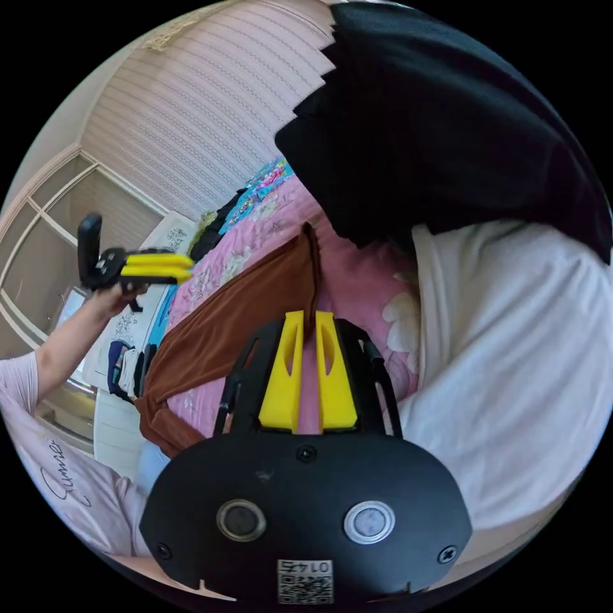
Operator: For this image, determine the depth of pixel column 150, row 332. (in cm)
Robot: 113.6 cm
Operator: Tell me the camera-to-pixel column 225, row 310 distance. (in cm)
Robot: 34.8 cm
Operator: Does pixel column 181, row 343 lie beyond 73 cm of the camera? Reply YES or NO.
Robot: NO
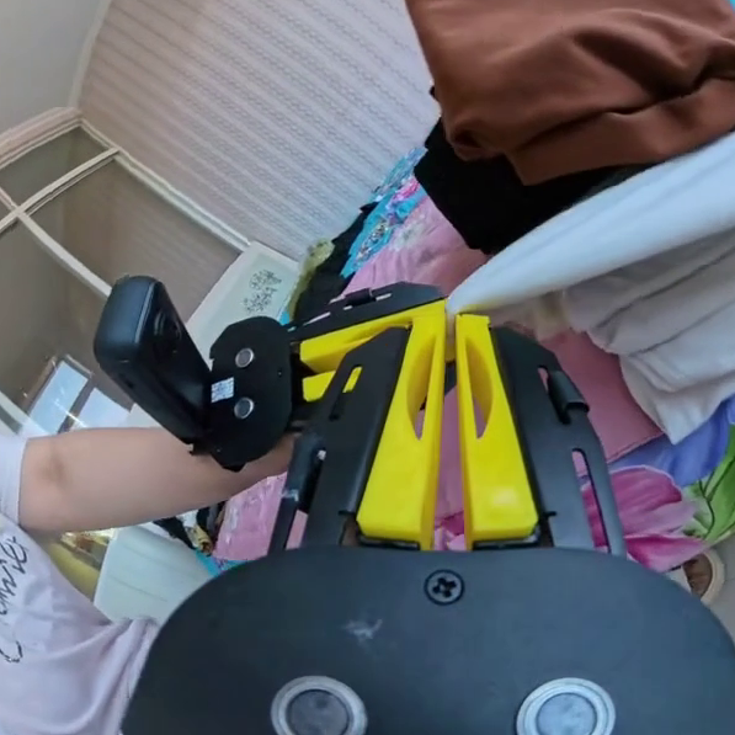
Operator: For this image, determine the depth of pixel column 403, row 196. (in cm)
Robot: 119.3 cm
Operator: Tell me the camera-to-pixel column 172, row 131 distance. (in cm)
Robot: 181.7 cm
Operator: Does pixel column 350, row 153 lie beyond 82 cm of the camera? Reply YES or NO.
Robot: YES
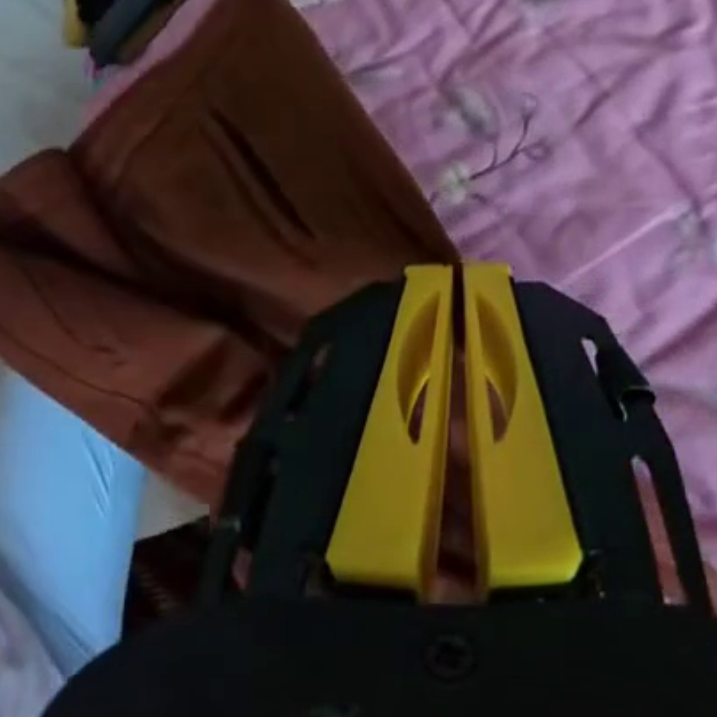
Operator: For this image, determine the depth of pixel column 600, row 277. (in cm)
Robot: 35.7 cm
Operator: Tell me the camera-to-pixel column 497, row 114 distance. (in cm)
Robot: 38.8 cm
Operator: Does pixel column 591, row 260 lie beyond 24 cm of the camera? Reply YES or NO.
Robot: YES
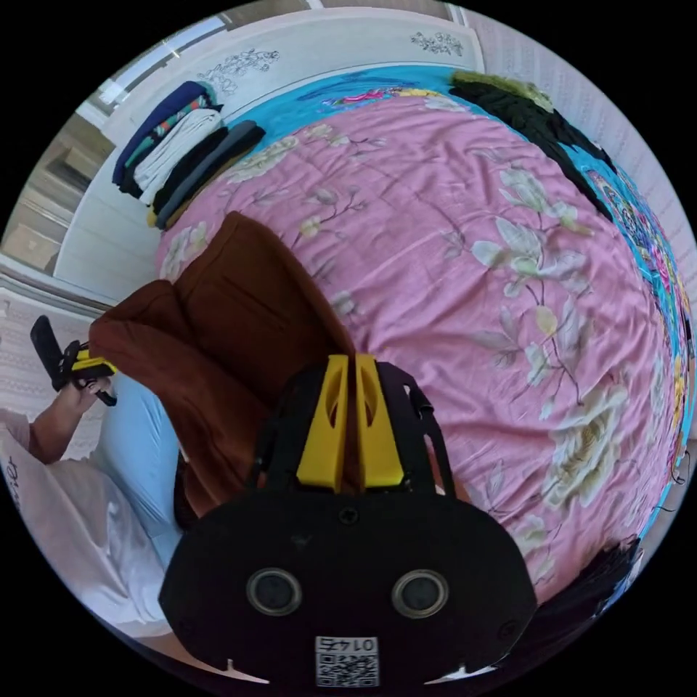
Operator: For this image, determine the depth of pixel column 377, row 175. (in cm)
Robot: 25.5 cm
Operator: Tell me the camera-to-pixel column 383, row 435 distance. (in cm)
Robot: 7.3 cm
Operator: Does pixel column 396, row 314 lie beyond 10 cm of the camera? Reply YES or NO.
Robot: YES
